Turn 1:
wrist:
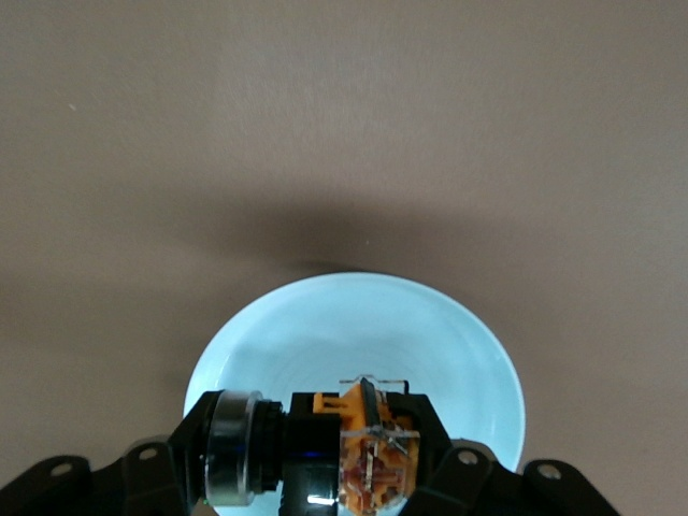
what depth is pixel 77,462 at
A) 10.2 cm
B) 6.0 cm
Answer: A
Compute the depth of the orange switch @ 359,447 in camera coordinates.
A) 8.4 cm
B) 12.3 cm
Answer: B
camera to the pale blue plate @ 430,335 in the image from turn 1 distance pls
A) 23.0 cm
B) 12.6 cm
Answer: A
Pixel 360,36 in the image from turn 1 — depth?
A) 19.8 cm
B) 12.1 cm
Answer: A
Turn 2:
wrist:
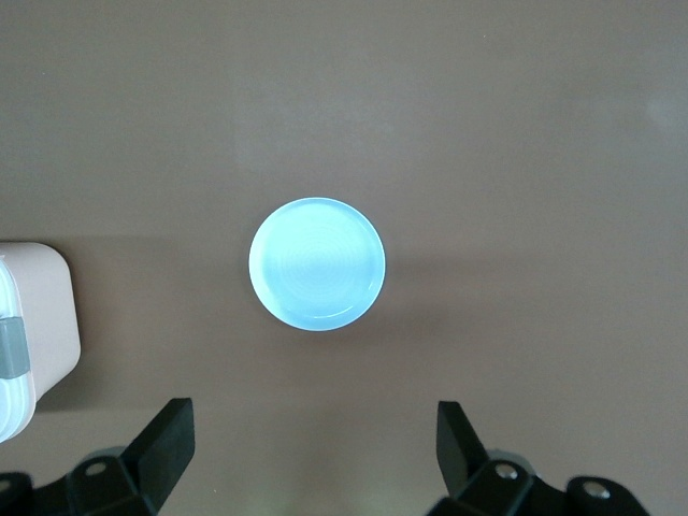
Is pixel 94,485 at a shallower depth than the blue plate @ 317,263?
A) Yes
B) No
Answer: A
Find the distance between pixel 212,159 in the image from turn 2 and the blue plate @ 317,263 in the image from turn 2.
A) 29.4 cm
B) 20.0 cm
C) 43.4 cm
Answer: B
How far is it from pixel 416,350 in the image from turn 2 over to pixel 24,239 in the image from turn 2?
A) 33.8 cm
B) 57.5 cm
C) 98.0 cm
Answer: B
